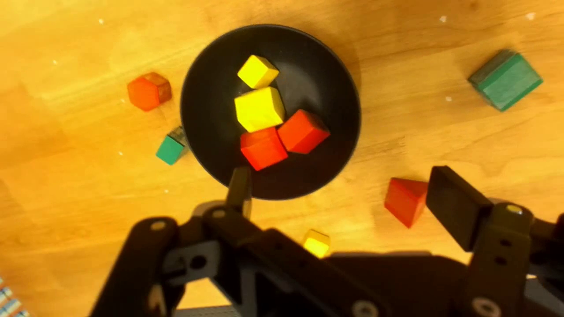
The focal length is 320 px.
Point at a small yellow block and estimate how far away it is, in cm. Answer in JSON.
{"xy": [316, 243], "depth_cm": 41.3}
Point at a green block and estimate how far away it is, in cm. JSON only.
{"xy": [506, 83], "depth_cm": 28.7}
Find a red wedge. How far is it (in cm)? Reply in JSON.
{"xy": [405, 203], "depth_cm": 35.2}
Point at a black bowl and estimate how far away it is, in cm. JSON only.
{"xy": [308, 84], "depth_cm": 34.2}
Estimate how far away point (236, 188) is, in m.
0.133
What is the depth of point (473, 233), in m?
0.123
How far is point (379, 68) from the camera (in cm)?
33.0
